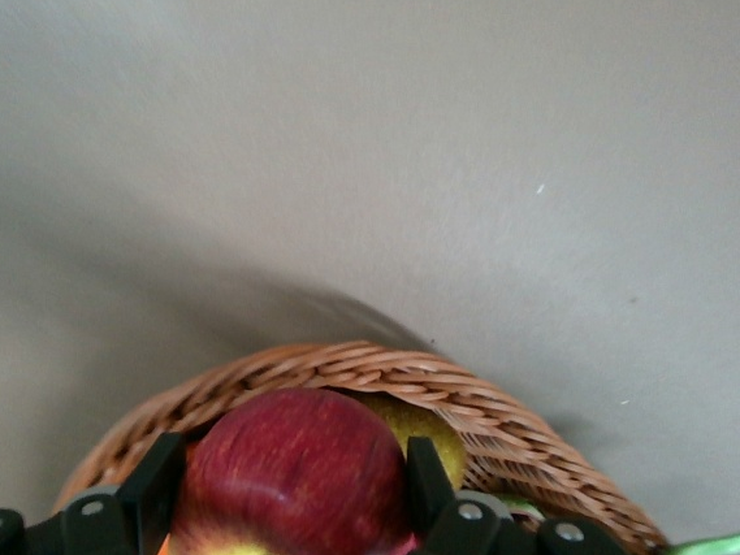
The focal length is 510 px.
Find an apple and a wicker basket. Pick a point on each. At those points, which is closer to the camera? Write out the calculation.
Apple: pixel (293, 484), depth ~ 13.4 cm
Wicker basket: pixel (519, 458), depth ~ 22.8 cm
Depths: 13.4 < 22.8
Closer to the camera: apple
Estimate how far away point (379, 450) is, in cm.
14.4
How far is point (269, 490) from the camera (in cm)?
13.4
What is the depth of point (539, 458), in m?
0.215
